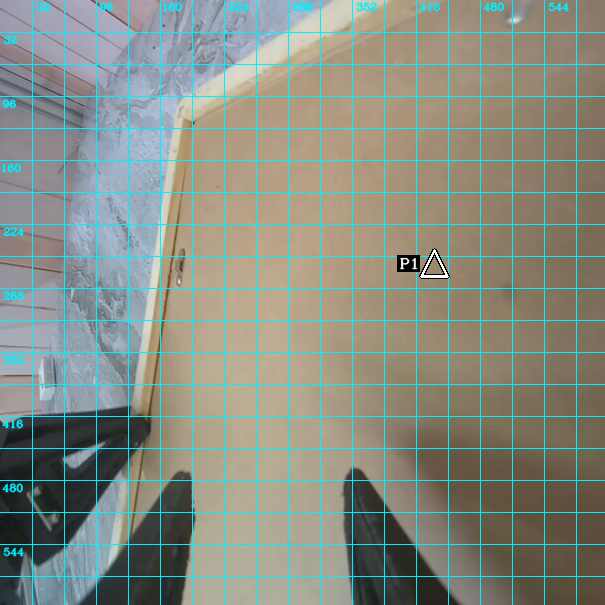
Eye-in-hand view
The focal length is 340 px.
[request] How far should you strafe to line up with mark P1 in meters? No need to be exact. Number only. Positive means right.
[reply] 0.05
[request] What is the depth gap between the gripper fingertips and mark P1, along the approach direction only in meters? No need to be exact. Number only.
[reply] 0.03
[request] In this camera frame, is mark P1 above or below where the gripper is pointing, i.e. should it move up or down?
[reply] up
